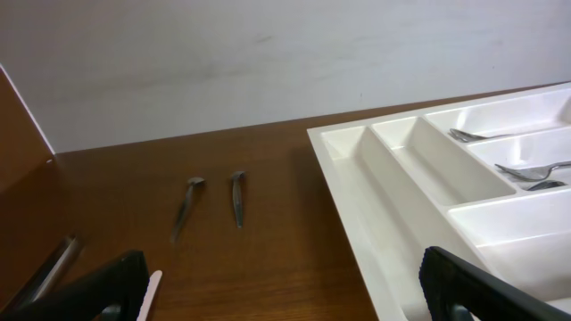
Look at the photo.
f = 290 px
the silver metal spoon at <533, 174> lateral displacement relative to the gripper: 30.9 centimeters to the right
the silver metal spoon at <533, 174> forward separation from the jaw tips along the tool axis: 24.5 centimeters
